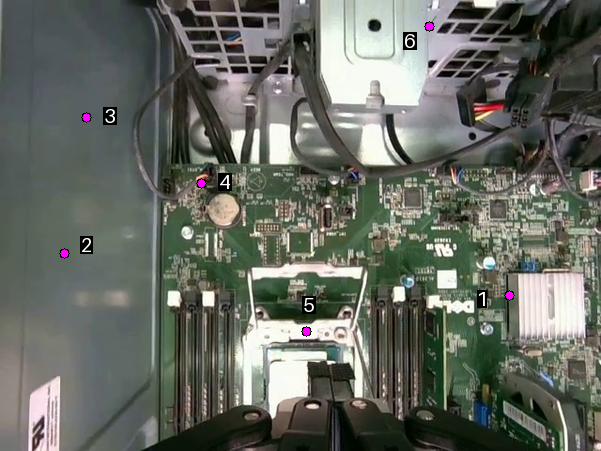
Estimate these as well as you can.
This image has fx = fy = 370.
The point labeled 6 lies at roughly 7.6 in from the camera.
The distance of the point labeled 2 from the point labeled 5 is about 5.6 in.
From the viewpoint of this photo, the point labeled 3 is 6.1 in away.
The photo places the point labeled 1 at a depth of 9.5 in.
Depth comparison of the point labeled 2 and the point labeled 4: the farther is the point labeled 4.
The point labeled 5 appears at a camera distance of 9.1 in.
